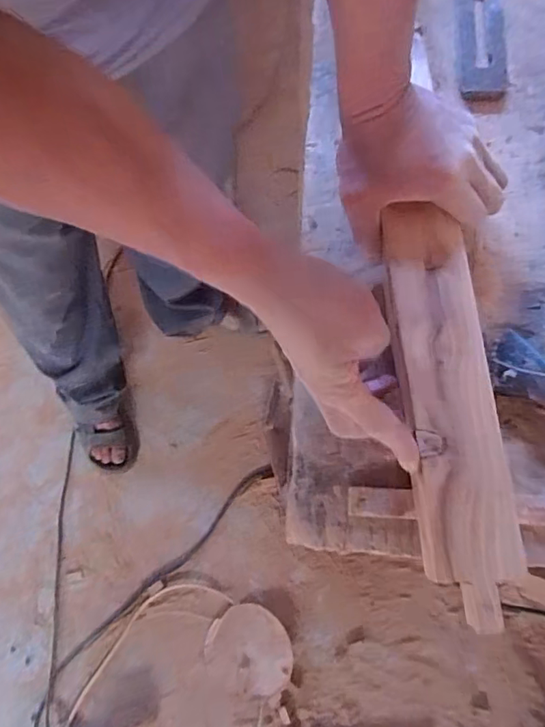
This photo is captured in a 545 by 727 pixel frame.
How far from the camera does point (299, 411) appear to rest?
0.438 meters

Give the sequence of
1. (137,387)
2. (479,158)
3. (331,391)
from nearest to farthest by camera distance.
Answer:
(331,391), (479,158), (137,387)

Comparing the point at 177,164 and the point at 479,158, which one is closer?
the point at 177,164

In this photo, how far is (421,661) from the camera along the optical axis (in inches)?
38.42

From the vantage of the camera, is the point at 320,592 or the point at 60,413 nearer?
the point at 320,592

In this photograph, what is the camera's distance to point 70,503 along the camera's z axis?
1.108 metres

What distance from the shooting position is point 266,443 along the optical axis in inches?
43.14

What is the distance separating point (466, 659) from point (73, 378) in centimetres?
88.8

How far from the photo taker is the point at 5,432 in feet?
3.790

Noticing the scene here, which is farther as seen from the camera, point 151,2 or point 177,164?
point 151,2

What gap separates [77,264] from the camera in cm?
102.2

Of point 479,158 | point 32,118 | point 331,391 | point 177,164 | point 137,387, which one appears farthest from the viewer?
point 137,387

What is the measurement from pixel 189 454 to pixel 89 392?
24.3 centimetres

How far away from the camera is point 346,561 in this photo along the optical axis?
1.047 m

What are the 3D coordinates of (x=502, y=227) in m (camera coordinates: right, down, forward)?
(0.199, -0.118, 0.462)

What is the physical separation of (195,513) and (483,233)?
0.827 m

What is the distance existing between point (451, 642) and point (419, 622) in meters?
0.063

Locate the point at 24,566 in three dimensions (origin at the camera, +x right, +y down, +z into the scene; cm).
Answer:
(-49.4, 40.4, 106.5)

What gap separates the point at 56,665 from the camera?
1003 millimetres

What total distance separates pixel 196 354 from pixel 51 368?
11.60 inches

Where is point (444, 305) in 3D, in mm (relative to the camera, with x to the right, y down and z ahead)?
(126, -42, 390)

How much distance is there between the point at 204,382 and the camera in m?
1.140

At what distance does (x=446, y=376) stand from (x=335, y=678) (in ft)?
2.748
